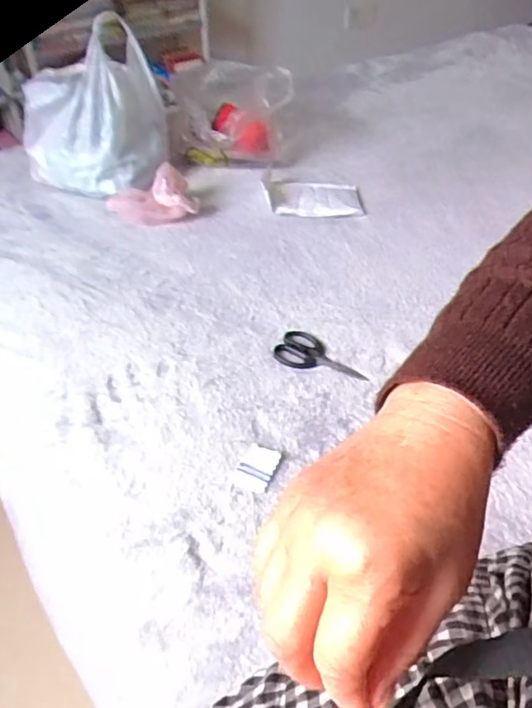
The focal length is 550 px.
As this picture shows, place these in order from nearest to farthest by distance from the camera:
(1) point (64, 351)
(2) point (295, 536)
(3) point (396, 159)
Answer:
(2) point (295, 536)
(1) point (64, 351)
(3) point (396, 159)

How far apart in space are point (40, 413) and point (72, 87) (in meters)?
0.589

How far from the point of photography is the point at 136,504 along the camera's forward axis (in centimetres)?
50.9

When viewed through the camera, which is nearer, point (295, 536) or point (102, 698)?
point (295, 536)

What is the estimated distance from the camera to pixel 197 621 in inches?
17.15

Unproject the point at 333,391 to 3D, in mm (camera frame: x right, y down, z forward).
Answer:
(78, 44, 640)

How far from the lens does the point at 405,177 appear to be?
1018mm

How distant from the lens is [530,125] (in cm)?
120.6

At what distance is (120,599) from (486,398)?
360 millimetres

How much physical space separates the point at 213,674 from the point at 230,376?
317 millimetres

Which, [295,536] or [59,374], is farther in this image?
[59,374]

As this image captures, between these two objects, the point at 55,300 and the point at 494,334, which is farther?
the point at 55,300

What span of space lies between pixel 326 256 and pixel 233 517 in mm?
466

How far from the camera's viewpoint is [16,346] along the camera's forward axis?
660 millimetres

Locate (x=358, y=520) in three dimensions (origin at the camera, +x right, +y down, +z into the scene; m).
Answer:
(0.034, 0.062, 0.204)

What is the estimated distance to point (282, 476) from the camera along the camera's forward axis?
1.801 feet

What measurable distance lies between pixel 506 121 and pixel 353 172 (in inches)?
17.55

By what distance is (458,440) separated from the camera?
0.747ft

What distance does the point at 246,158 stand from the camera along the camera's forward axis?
3.418ft

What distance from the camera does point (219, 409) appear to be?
0.604 m

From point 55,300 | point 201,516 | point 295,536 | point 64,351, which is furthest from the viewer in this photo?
point 55,300

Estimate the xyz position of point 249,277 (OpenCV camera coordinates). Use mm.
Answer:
(-24, -111, 804)

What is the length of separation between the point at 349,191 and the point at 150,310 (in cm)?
45.1
